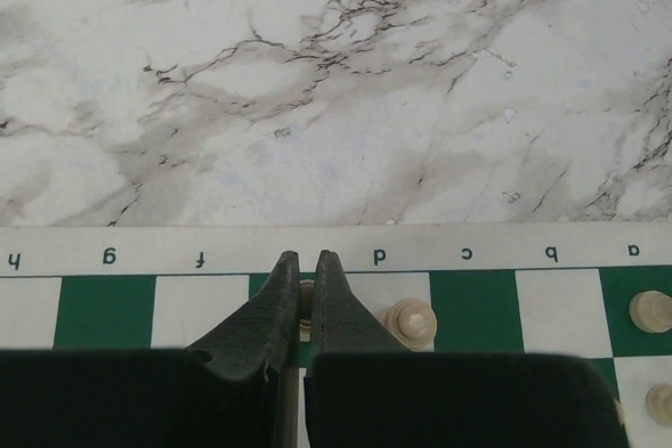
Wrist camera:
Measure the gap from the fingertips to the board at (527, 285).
The fingertips are 10.7 cm from the board at (527, 285).

